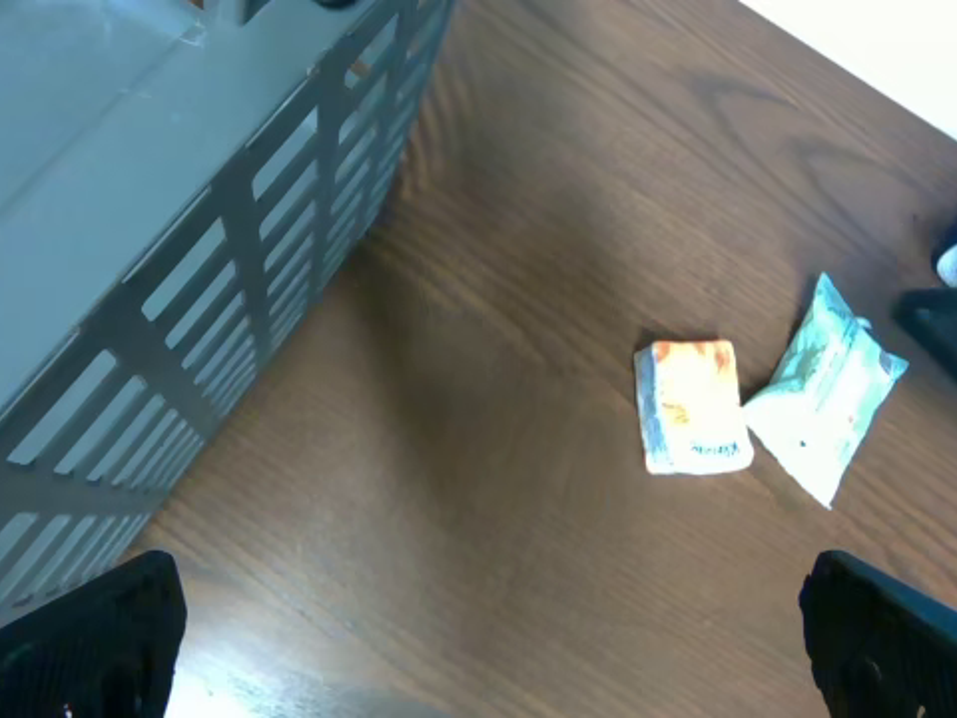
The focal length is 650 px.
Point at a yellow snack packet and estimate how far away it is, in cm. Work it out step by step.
Location: (696, 441)
Edge pixels: (685, 344), (701, 473)
Span in pixels = √((701 - 685)² + (473 - 344)²) = 130 px
Real span ≈ 7.3 cm
Depth = focal length × real span / span in pixels = 650 × 7.3 / 130 = 36.5 cm
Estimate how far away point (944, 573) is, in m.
0.403
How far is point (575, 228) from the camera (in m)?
0.412
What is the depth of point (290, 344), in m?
0.352
